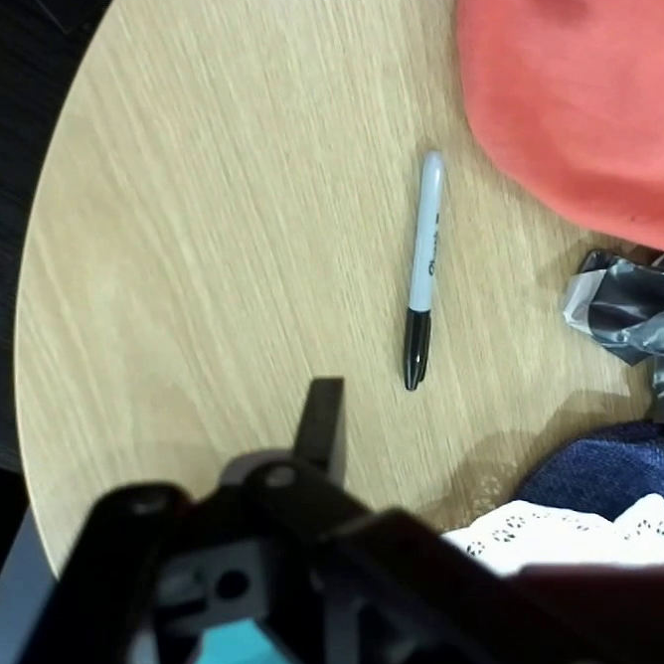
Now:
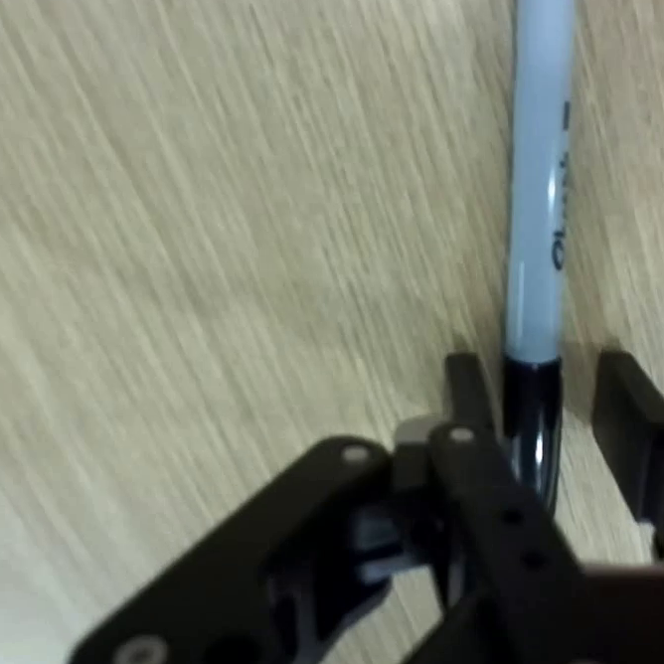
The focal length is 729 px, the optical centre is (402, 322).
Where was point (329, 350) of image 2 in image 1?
[336, 299]
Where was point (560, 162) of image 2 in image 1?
[434, 235]
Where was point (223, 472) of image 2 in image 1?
[283, 349]
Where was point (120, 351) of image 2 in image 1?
[247, 293]
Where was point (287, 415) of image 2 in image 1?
[315, 326]
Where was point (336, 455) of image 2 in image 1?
on the gripper
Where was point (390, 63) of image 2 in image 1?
[372, 190]
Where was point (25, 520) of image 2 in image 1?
[190, 365]
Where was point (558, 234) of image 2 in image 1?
[431, 261]
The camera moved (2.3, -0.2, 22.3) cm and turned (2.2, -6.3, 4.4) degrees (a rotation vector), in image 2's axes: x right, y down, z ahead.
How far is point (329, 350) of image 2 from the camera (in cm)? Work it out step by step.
Match in image 1: (336, 299)
Lens distortion: small
Without the rotation = (336, 299) rotated by (-2.2, 6.3, -4.4) degrees = (416, 329)
Parallax in x = 416 - 329 = 87 px
Pixels from centre = 416 - 402 = 14 px
Depth = (focal length × move right - pixels from centre × move ahead) / parallax = (729 × 2.3 - 14 × 22.3) / 87 = (1676.7 - 312.2) / 87 = 1364.5 / 87 = 15.7 cm
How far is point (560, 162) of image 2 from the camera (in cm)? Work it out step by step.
Match in image 1: (434, 235)
Lens distortion: small
Without the rotation = (434, 235) rotated by (-2.2, 6.3, -4.4) degrees = (509, 257)
Parallax in y = 257 - 162 = 95 px
Pixels from centre = 257 - 322 = -65 px
Depth = (focal length × move down - pixels from centre × move ahead) / parallax = (729 × (-0.2) - (-65) × 22.3) / 95 = (-145.8 - (-1449.5)) / 95 = 1303.7 / 95 = 13.7 cm
